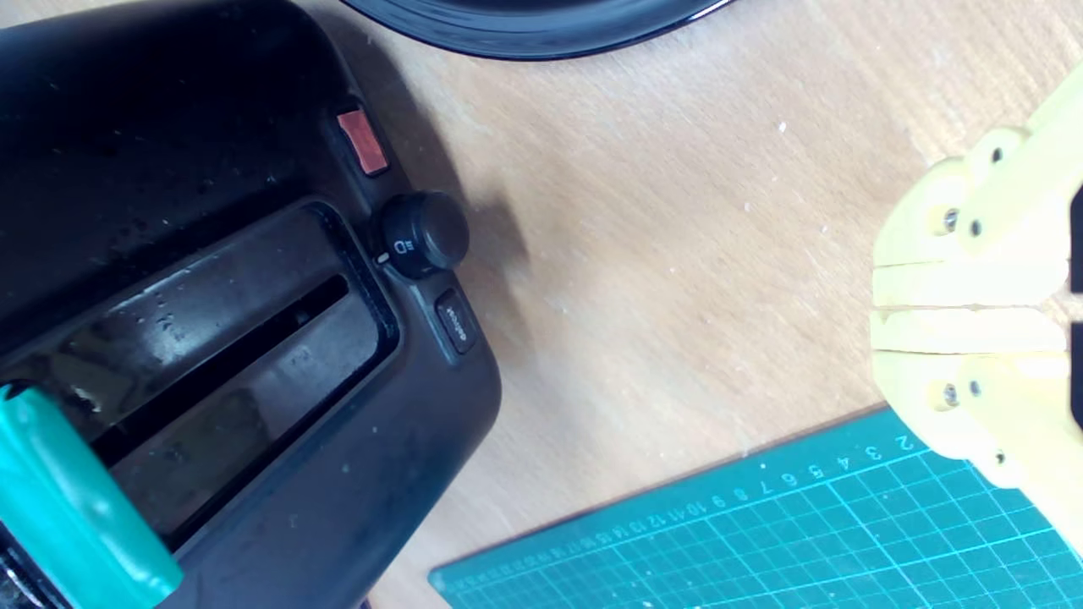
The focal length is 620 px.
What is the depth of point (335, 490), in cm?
22.6
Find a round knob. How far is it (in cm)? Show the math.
Pixel: (423, 234)
Edges: (383, 243), (466, 222)
Span in pixels = sqrt((466 - 383)**2 + (243 - 222)**2) = 86 px
Actual span ~ 3.7 cm
Depth = focal length * actual span / span in pixels = 620 * 3.7 / 86 = 26.7 cm
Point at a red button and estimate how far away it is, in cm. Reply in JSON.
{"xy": [362, 141], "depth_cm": 26.0}
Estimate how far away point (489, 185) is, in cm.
32.1
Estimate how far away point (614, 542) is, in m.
0.407
